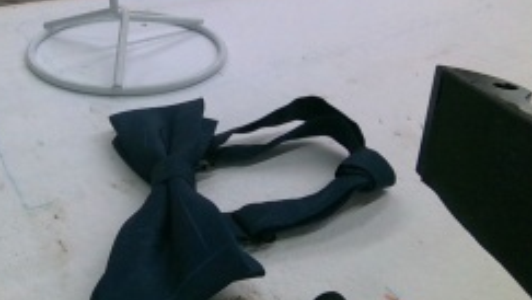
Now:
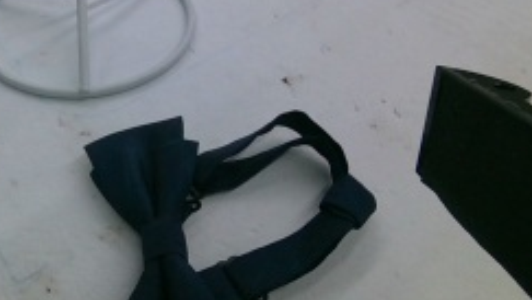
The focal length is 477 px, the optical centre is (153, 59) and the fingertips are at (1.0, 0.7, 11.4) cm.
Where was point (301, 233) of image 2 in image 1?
[313, 194]
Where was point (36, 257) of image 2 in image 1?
[49, 193]
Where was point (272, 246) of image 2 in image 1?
[283, 201]
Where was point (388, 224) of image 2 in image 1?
[411, 203]
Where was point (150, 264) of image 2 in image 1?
[157, 187]
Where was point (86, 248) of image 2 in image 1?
[98, 192]
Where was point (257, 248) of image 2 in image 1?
[268, 201]
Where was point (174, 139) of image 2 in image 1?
[193, 115]
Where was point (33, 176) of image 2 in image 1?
[59, 140]
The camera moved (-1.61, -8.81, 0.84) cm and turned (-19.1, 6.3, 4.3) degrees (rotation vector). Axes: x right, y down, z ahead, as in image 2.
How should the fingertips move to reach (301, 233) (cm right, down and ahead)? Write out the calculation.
Same point in image 1: (313, 194)
Lens distortion: small
Without the rotation = (313, 194) rotated by (19.1, -6.3, -4.3) degrees = (255, 20)
Disparity in y = 20 - 233 = -213 px
Pixels from centre = 20 - 59 = -39 px
Depth = (focal length × move down - pixels from centre × move ahead) / disparity = (477 × (-8.81) - (-39) × 0.84) / (-213) = (-4202.37 - (-32.76)) / (-213) = -4169.61 / (-213) = 19.6 cm
Right of the camera = (x - centre x) × depth / focal length = (301 - 153) × 19.6 / 477 = 6.1 cm
Down from the camera = (y - centre y) × depth / focal length = (233 - 59) × 19.6 / 477 = 7.1 cm
Offset = (right, down, depth) - fingertips = (6.1, 7.1, 19.6) - (1.0, 0.7, 11.4) = (5.1, 6.4, 8.2) cm
Is that point where the fingertips would close? no
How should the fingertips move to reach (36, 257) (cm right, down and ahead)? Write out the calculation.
Same point in image 1: (49, 193)
Lens distortion: small
Without the rotation = (49, 193) rotated by (19.1, -6.3, -4.3) degrees = (2, 41)
Disparity in y = 41 - 257 = -216 px
Pixels from centre = 41 - 59 = -18 px
Depth = (focal length × move down - pixels from centre × move ahead) / disparity = (477 × (-8.81) - (-18) × 0.84) / (-216) = (-4202.37 - (-15.12)) / (-216) = -4187.25 / (-216) = 19.4 cm
Right of the camera = (x - centre x) × depth / focal length = (36 - 153) × 19.4 / 477 = -4.8 cm
Down from the camera = (y - centre y) × depth / focal length = (257 - 59) × 19.4 / 477 = 8.1 cm
Offset = (right, down, depth) - fingertips = (-4.8, 8.1, 19.4) - (1.0, 0.7, 11.4) = (-5.8, 7.4, 8.0) cm
Is that point where the fingertips would close? no
